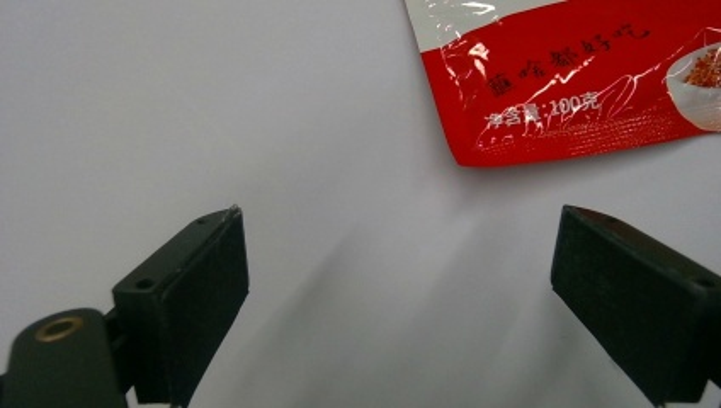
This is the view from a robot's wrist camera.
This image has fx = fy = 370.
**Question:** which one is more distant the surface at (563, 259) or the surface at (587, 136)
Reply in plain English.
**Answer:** My answer is the surface at (587, 136).

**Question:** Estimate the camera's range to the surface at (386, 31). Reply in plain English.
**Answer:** Somewhere near 17.5cm.

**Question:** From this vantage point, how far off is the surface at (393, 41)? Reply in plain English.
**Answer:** About 17.1cm.

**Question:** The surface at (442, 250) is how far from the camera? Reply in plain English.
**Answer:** I'd estimate 12.3cm.

